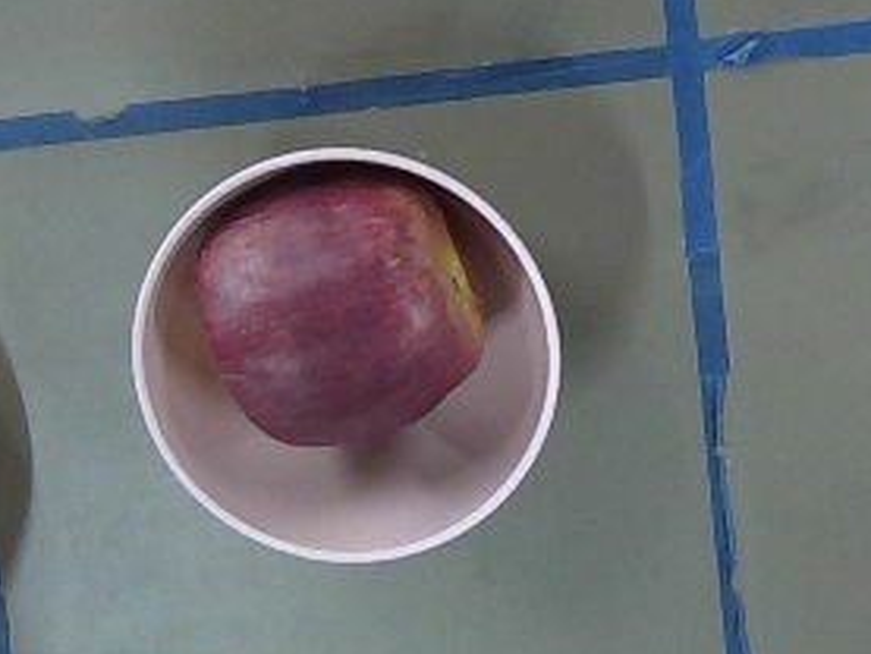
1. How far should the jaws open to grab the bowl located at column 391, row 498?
~119 mm
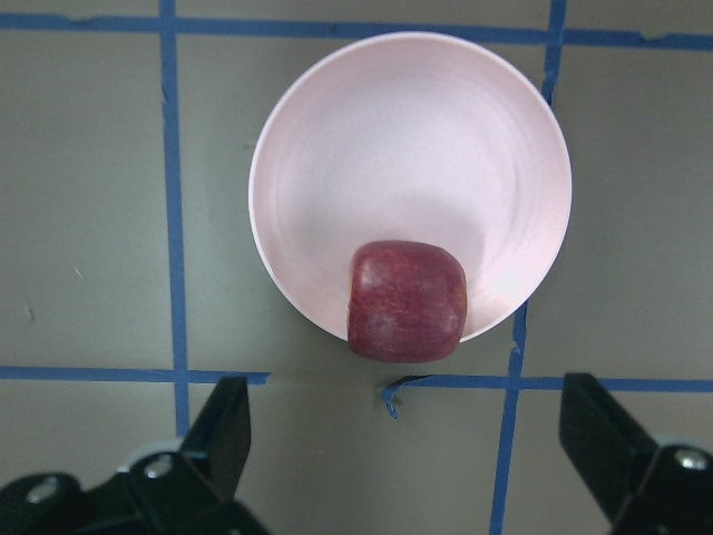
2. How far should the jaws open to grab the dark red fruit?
~64 mm
